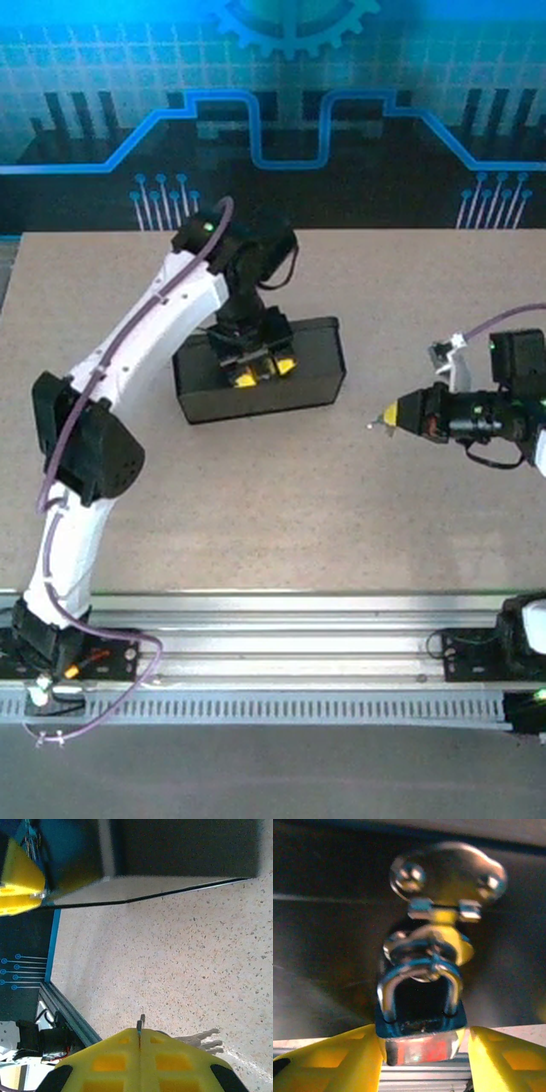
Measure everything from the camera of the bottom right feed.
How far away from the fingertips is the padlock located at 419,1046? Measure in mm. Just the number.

14

